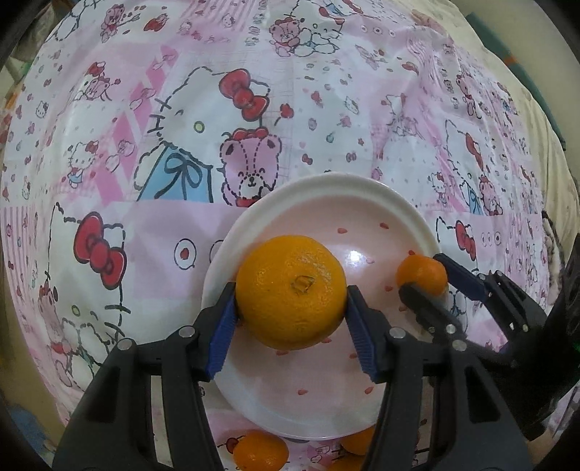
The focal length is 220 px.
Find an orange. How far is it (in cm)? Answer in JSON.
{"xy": [290, 283], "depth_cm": 9.6}
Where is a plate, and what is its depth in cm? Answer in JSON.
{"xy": [315, 393], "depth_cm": 13.6}
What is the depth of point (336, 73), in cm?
17.4
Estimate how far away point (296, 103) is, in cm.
16.0
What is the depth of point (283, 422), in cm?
10.7
